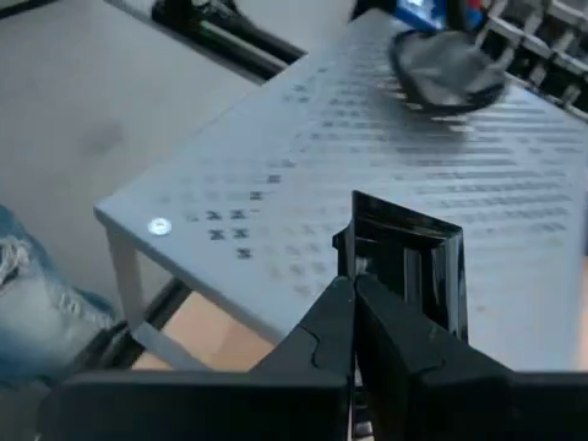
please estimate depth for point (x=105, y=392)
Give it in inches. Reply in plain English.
The distance between the lens and point (x=105, y=392) is 1.4 inches.
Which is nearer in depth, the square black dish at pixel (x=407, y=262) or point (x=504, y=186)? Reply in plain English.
In the comparison between the square black dish at pixel (x=407, y=262) and point (x=504, y=186), the closer to the camera is the square black dish at pixel (x=407, y=262).
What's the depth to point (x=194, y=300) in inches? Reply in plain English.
The camera is separated from point (x=194, y=300) by 12.6 inches.
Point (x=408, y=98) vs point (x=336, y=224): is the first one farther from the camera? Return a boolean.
true
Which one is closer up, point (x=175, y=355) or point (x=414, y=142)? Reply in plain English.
Looking at point (x=175, y=355) and point (x=414, y=142), the camera sits closer to point (x=414, y=142).
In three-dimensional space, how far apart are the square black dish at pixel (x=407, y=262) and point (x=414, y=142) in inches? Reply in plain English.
The real-world distance between the square black dish at pixel (x=407, y=262) and point (x=414, y=142) is approximately 5.8 inches.
